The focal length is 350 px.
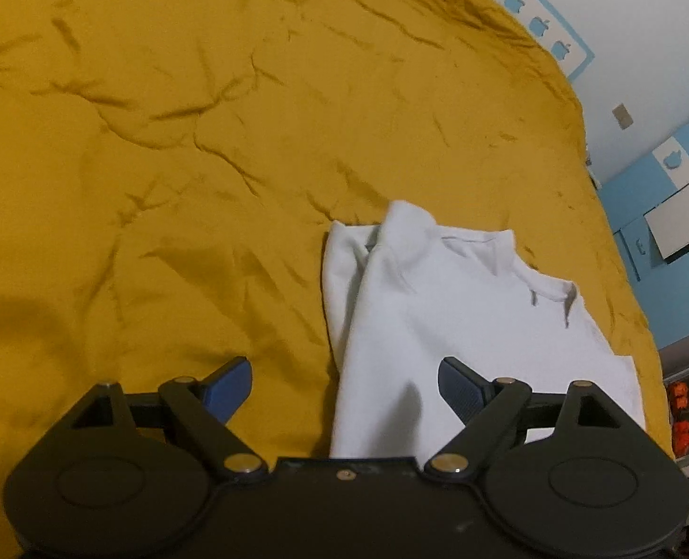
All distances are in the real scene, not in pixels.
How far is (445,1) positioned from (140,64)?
1.153 metres

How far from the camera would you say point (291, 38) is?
0.306m

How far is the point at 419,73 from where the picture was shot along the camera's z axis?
1.515 ft

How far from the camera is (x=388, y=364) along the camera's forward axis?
0.174m

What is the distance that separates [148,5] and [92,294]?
0.285 metres

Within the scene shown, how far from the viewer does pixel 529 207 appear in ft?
1.443

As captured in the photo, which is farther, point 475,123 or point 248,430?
point 475,123

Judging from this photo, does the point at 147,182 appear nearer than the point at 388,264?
Yes

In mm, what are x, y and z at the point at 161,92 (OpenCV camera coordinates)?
(-120, -121, 184)

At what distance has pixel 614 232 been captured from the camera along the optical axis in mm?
1609

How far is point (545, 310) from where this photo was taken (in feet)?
1.060

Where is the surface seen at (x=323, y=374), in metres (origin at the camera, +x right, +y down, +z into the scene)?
(-0.010, 0.046, 0.167)

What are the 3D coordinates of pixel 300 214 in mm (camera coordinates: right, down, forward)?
(-26, -39, 207)

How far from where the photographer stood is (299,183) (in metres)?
0.218

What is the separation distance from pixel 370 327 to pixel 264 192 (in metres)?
0.098

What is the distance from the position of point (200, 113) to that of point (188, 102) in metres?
0.013

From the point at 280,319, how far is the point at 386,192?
0.464 ft

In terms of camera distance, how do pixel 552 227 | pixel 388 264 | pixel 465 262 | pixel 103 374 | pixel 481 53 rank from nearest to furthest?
pixel 103 374 → pixel 388 264 → pixel 465 262 → pixel 552 227 → pixel 481 53

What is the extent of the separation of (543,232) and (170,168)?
1.476 ft

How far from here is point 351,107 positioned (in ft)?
0.969

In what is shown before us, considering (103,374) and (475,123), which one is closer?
(103,374)

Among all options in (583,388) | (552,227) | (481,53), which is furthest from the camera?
(481,53)

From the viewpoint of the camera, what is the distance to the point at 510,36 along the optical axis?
99.4 cm
